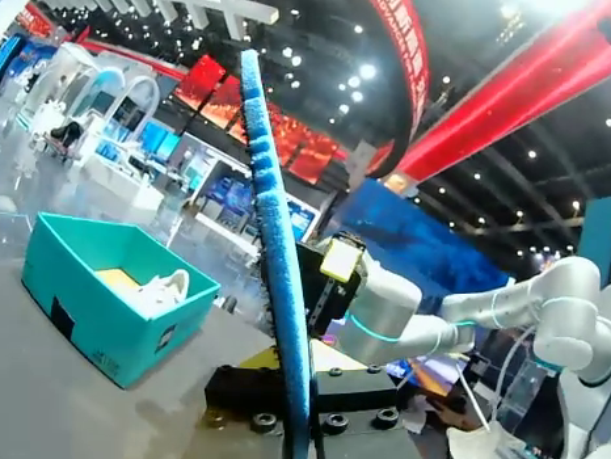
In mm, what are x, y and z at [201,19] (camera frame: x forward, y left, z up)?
(5280, 2737, 5481)

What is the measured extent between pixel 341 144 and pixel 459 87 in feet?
12.106

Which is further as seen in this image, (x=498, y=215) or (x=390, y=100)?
(x=498, y=215)

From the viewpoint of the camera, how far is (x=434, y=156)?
5526mm

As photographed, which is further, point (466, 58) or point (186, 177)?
point (186, 177)

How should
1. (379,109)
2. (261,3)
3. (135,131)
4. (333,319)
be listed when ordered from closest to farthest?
(333,319), (261,3), (135,131), (379,109)

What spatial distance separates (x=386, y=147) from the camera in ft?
22.128

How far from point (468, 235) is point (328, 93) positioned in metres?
5.841

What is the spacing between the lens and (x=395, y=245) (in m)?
2.189

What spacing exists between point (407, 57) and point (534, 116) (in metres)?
2.385

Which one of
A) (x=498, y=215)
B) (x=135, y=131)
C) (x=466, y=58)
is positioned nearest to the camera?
(x=466, y=58)

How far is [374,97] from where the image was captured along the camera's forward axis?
5.735 m

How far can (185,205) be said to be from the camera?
6.931 m

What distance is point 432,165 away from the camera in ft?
19.278

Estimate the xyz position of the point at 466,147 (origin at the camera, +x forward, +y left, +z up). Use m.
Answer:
(4.715, -3.191, 1.673)

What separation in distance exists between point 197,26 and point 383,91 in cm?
509.3

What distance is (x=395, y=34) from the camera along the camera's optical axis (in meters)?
3.472

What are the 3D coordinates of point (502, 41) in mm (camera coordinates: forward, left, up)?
(2972, -3302, 3264)

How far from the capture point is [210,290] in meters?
0.593

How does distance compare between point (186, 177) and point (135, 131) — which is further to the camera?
point (186, 177)

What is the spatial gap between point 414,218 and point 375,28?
4044 millimetres

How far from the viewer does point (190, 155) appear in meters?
6.992

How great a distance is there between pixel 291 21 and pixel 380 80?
7.795 ft
